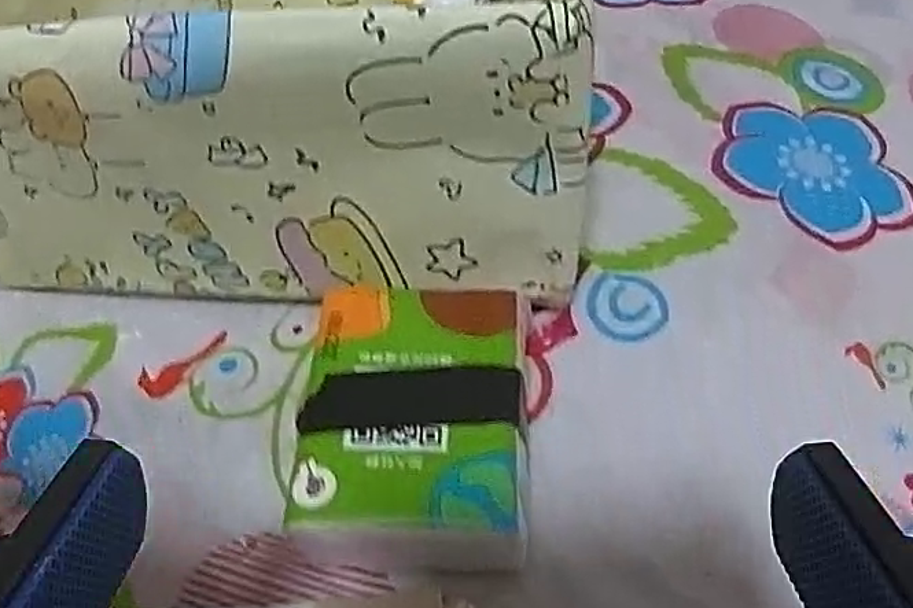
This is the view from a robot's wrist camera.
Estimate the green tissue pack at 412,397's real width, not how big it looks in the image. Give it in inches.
2.1 in, roughly.
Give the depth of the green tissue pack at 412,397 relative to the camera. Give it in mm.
The green tissue pack at 412,397 sits about 195 mm away.
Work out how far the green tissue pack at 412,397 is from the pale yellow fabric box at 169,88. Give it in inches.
That's roughly 3.7 in.
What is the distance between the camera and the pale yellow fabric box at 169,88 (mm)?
191 mm, roughly.
